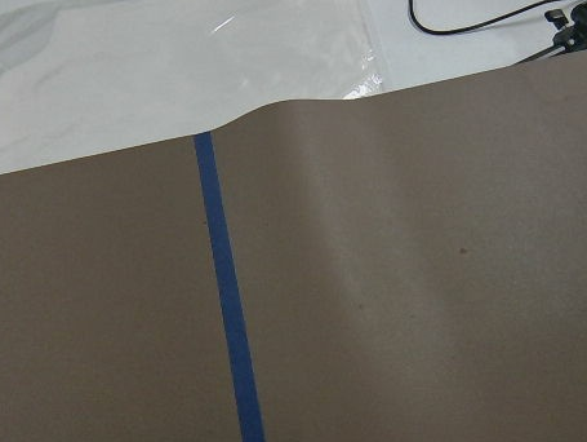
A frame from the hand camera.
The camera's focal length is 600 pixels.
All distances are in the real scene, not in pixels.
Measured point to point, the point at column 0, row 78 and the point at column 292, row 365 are 429 mm apart.
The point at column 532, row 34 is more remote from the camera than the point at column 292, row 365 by 255 mm.
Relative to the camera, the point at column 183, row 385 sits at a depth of 282 mm.
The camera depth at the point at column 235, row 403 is 274 mm.
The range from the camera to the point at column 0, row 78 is 561 mm.
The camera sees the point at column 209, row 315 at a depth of 299 mm.
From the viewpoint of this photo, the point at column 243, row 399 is 275 mm away.
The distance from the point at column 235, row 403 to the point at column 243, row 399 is 4 mm.
